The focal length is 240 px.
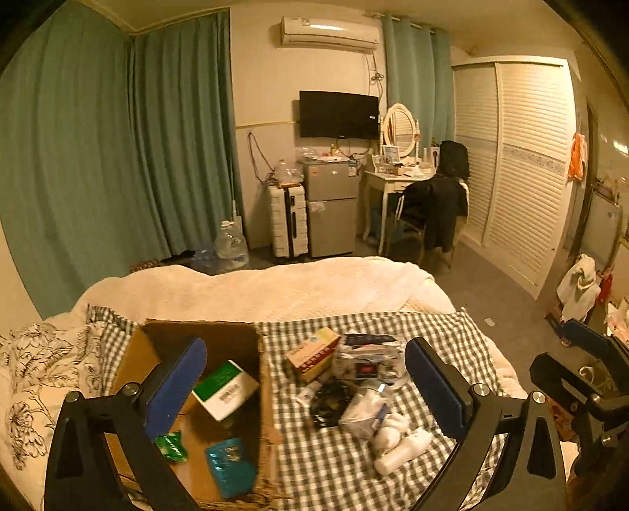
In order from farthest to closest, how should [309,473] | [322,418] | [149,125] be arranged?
[149,125] → [322,418] → [309,473]

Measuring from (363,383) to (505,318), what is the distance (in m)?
1.62

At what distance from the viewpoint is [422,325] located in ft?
1.55

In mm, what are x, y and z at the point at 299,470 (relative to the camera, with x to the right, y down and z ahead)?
(-8, 304, 272)

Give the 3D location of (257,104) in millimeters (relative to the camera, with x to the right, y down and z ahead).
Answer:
(-399, -1382, 1665)

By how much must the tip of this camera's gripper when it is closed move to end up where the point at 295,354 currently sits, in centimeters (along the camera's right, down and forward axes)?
(-1.9, 12.8, 31.4)

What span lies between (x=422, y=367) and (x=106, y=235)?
1768mm

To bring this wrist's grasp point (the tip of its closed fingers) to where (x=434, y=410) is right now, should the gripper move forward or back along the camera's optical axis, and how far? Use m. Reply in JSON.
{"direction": "back", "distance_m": 0.058}

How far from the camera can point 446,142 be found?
1918 millimetres

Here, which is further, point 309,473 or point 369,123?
point 369,123

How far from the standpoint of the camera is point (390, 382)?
393 mm

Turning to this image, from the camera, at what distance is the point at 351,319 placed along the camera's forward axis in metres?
0.52

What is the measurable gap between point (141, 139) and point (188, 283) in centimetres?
185.4

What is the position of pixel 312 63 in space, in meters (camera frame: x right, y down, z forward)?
(0.068, -1.774, 1.519)

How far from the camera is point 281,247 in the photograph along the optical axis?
1.93 m

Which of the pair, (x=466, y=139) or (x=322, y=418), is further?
(x=466, y=139)

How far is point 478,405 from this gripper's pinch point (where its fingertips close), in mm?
96

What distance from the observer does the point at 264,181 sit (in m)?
2.01

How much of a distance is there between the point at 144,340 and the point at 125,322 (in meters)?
0.20

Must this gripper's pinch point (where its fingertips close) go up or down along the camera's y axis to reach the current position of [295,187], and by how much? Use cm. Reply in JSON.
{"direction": "up", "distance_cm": 63.4}

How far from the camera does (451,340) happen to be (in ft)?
1.42

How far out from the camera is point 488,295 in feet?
4.88

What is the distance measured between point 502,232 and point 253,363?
2.37 meters

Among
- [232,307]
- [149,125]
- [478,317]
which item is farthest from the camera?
[149,125]

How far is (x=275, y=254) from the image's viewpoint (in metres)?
1.97

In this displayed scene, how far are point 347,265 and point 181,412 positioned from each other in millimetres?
568
